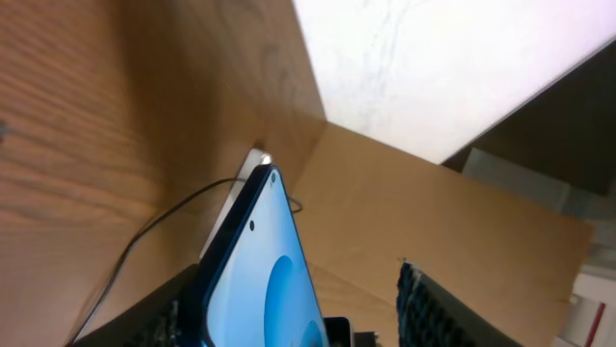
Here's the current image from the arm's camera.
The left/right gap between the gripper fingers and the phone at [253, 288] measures 1.7 cm to the left.
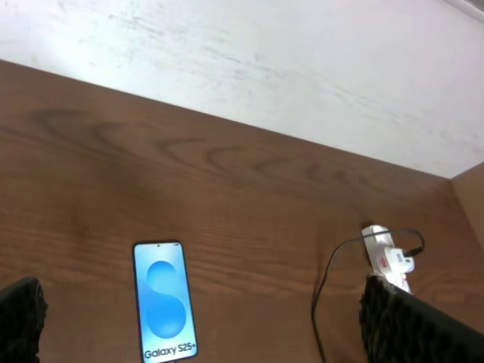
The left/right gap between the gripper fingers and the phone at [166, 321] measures 5.5 cm to the left.
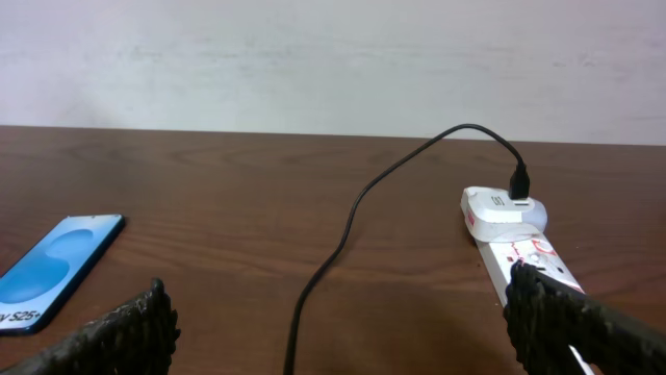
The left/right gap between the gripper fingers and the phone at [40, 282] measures 27.0 cm to the left.
